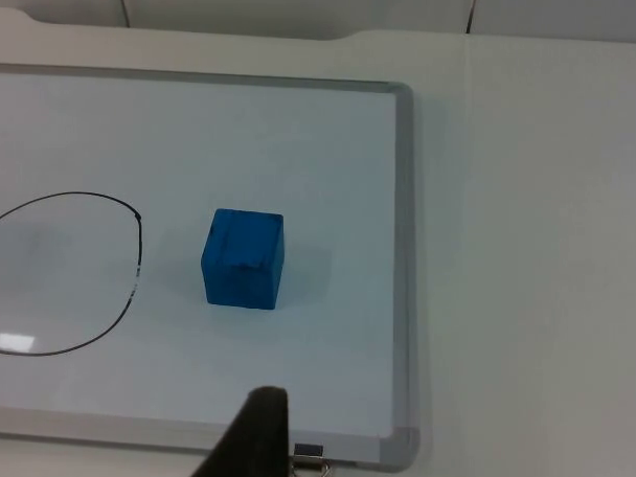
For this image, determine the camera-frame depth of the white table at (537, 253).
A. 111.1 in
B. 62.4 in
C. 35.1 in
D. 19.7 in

D

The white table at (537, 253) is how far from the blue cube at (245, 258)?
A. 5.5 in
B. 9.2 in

B

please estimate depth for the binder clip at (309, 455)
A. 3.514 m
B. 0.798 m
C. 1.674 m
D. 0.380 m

D

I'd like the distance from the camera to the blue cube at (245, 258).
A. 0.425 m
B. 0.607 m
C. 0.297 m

A

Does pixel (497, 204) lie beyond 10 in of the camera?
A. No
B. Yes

B

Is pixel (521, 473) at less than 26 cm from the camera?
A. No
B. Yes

A

